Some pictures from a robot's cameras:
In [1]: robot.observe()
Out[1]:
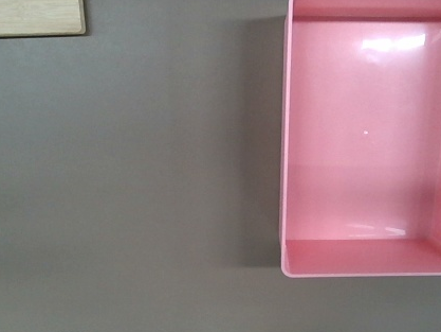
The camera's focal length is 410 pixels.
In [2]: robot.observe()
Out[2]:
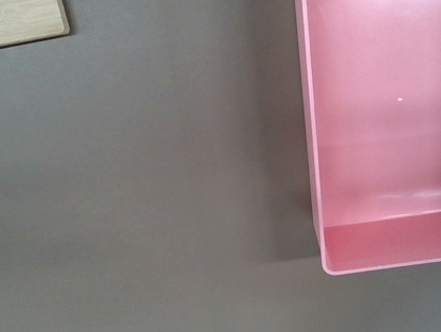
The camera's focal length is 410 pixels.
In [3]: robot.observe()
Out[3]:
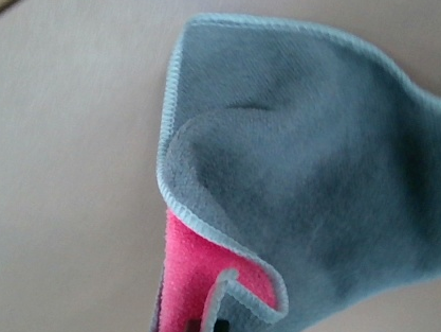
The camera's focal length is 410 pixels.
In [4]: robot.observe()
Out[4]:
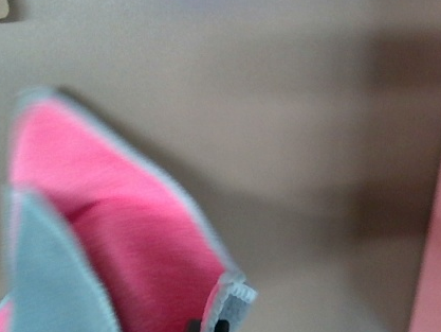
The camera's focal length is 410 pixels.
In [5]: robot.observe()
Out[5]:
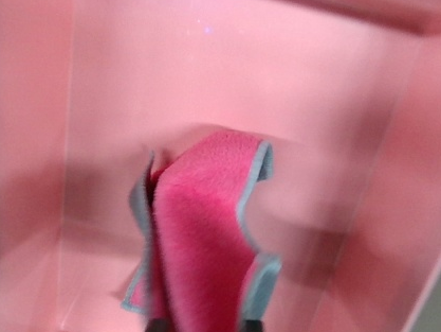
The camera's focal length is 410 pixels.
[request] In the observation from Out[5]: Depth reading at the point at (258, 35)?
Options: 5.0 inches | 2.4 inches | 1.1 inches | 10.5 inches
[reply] 10.5 inches
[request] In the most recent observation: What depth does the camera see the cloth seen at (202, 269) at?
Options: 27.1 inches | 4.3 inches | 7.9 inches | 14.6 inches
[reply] 7.9 inches
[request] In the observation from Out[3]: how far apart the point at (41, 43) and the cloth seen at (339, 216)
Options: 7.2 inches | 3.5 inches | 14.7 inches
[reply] 7.2 inches
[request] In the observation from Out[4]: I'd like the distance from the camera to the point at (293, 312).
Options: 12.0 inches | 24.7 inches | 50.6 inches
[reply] 12.0 inches
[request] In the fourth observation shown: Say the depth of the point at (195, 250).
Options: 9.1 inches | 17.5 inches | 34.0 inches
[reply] 9.1 inches
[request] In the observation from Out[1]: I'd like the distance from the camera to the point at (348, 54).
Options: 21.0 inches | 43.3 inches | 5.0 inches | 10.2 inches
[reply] 21.0 inches
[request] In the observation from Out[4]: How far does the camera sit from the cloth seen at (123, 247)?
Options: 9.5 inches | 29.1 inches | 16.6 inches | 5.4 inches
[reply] 9.5 inches
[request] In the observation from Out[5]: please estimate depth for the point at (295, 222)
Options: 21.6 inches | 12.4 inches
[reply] 12.4 inches
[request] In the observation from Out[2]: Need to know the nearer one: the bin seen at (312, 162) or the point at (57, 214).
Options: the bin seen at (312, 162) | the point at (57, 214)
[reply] the bin seen at (312, 162)
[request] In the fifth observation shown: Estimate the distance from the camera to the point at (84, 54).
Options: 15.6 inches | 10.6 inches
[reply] 10.6 inches
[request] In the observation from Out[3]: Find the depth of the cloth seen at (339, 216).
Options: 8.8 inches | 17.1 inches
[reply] 8.8 inches
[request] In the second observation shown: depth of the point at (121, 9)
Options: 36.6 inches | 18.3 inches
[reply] 18.3 inches
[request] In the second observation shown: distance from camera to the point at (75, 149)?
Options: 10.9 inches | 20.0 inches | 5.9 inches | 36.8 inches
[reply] 20.0 inches
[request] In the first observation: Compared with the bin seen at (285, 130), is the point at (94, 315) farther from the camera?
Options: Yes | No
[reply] Yes
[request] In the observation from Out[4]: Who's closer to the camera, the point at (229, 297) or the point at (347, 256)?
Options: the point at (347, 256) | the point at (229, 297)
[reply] the point at (229, 297)
